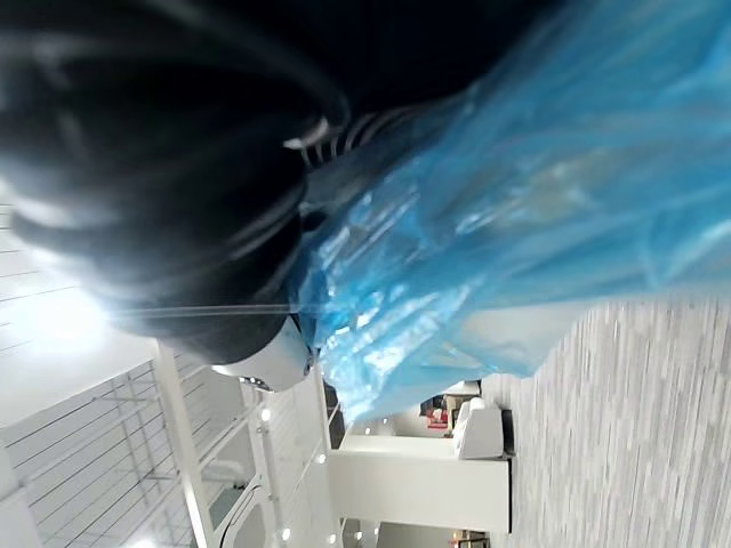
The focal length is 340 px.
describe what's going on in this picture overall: a crinkly, see-through blue plastic sheet or bag fills much of the view, right next to a dark, blurry shape. behind it is a bright indoor space with white walls, lights and a plank-patterned floor. the whole view is turned on its side.
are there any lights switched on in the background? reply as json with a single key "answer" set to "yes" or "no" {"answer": "yes"}
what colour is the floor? light grey
camera to the point at <639, 144> distance pls
Answer in m. about 0.081 metres
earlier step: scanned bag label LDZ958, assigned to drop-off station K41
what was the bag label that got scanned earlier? LDZ958
